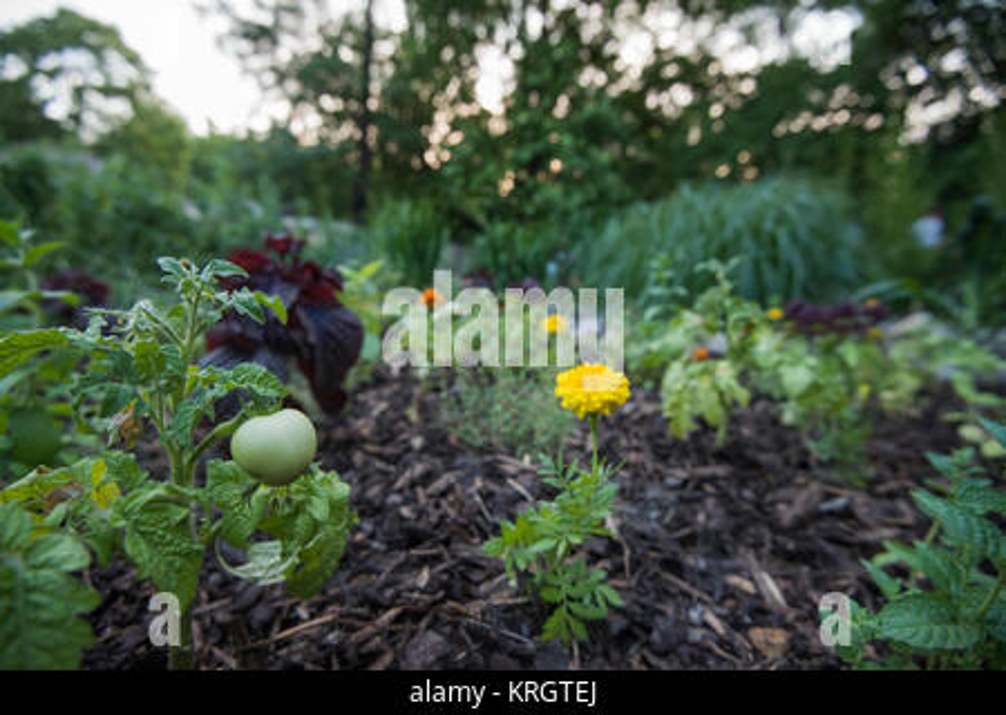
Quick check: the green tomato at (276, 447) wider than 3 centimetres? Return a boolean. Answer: true
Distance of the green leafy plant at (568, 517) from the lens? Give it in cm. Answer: 48.5 centimetres
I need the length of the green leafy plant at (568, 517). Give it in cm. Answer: 24.2 centimetres
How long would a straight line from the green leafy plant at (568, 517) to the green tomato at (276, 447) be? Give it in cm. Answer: 24.3 centimetres
